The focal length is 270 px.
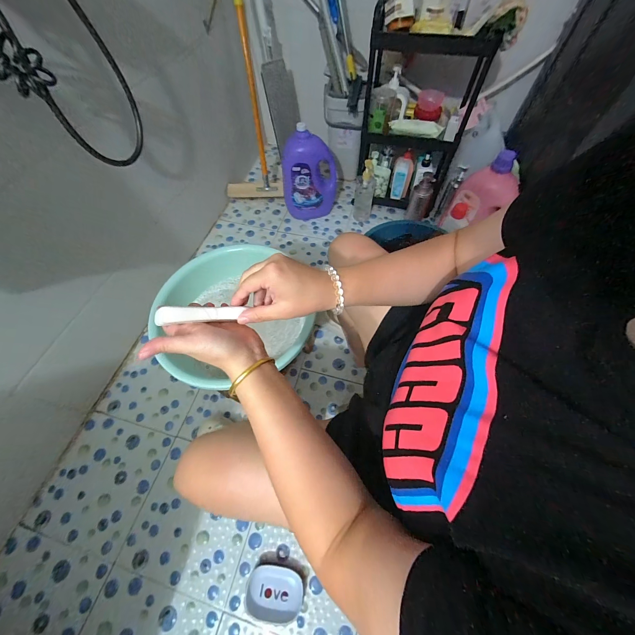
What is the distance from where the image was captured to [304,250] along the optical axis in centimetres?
115.6

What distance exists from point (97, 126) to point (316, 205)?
73.7cm

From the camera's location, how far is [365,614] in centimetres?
17.8

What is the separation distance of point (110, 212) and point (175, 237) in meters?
0.255

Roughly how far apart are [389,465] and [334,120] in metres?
1.283

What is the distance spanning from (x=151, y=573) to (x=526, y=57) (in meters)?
2.049

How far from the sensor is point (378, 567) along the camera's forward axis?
18.1 centimetres

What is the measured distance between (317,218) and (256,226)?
0.936 feet

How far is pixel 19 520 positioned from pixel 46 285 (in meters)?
0.626

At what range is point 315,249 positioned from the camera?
3.769ft

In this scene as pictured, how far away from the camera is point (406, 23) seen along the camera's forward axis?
0.756 metres

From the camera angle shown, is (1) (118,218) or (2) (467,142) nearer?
(1) (118,218)

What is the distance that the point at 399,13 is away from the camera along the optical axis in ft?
2.497

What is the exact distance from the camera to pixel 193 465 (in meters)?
0.366

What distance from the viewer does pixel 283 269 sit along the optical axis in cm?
27.7

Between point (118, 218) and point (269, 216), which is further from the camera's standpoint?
point (269, 216)

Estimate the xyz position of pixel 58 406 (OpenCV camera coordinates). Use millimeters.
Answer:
(-718, 248, 740)

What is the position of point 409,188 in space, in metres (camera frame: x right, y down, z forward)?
(0.404, -0.563, 1.167)

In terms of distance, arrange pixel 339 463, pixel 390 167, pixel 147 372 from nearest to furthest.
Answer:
pixel 339 463 → pixel 147 372 → pixel 390 167

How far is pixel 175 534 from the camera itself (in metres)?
0.683

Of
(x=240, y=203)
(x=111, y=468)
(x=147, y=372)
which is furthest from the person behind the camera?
(x=240, y=203)

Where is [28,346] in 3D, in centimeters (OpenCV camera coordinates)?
(-72.4, 7.1, 66.9)

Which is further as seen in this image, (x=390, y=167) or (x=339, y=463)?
(x=390, y=167)
